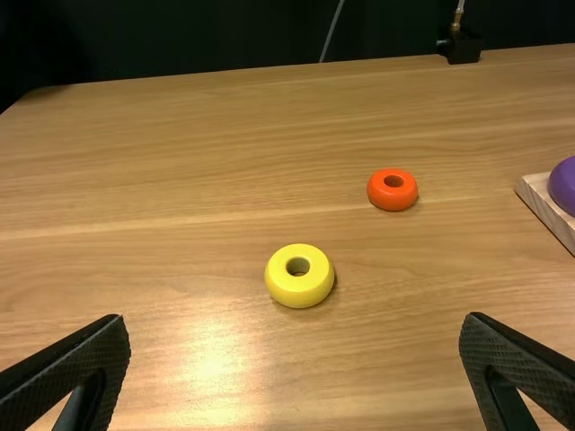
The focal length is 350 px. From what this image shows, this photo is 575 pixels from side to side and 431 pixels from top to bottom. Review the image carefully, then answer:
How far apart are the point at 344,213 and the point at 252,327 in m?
0.129

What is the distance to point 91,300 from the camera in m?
0.255

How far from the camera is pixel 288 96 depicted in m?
0.486

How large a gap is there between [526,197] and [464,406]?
194 mm

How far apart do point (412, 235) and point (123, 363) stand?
245 millimetres

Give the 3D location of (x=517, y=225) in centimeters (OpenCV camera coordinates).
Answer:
(18.4, 1.0, 28.3)

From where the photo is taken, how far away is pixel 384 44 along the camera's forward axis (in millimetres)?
600

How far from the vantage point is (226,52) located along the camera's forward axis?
0.580 meters

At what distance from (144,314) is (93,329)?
0.186m

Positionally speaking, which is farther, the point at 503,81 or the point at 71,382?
the point at 503,81

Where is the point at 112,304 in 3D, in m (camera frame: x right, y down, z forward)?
(-0.128, 0.065, 0.251)

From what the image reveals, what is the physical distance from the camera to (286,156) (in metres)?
0.376

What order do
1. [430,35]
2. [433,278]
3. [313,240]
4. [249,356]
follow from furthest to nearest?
[430,35], [313,240], [433,278], [249,356]

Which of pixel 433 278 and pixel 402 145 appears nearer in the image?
pixel 433 278

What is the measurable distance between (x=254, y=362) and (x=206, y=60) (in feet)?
1.709

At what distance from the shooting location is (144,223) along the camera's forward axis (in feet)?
1.028

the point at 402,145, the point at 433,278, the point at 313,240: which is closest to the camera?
the point at 433,278

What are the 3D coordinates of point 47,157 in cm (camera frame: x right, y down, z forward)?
(-28.5, -6.6, 40.7)

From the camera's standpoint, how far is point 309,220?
30.2 cm

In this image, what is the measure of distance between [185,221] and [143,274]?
0.061 metres

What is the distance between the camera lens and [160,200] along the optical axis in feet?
1.098

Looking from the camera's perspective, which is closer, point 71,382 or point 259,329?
point 71,382

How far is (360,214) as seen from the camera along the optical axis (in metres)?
0.304
